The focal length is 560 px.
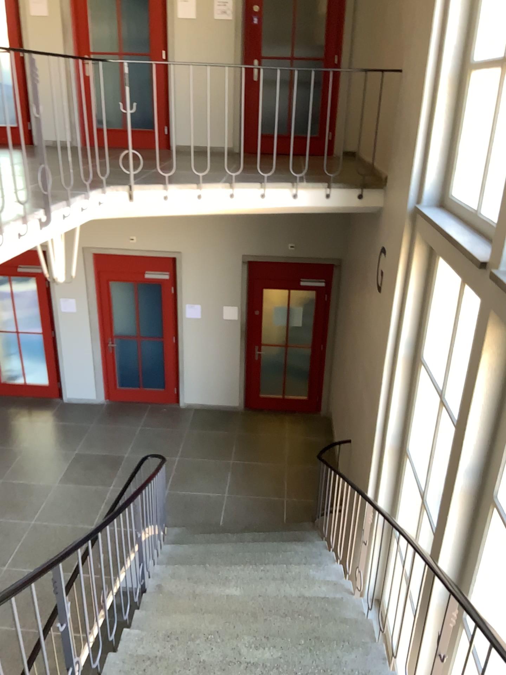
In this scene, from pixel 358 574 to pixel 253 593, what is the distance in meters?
0.83

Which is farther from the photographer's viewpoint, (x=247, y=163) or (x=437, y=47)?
(x=247, y=163)

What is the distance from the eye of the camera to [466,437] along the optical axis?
290 centimetres

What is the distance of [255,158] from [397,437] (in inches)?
104

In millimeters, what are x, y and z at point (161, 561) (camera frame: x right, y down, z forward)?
(-749, 1900, 4633)

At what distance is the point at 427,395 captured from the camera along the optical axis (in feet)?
13.7

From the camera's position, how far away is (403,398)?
182 inches

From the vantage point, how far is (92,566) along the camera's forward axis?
9.39 ft

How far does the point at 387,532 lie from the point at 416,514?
0.67m

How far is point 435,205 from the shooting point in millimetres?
3938

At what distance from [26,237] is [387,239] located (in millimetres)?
2986

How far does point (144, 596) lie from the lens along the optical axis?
405cm

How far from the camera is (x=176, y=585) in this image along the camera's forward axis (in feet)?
13.9

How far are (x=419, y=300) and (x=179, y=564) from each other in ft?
9.43

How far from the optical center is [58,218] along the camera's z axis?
386cm

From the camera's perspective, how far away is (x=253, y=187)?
4918 mm

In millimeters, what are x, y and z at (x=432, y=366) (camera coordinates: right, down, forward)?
(1293, 261, 4047)

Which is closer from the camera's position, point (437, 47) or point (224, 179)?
point (437, 47)

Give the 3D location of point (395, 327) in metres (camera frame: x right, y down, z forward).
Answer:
(1.18, -0.03, 4.66)

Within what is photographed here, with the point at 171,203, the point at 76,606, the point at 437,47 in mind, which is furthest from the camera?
the point at 171,203

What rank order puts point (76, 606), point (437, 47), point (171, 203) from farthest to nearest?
1. point (171, 203)
2. point (437, 47)
3. point (76, 606)

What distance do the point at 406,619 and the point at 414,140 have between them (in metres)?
3.14

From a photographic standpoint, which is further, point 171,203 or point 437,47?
point 171,203
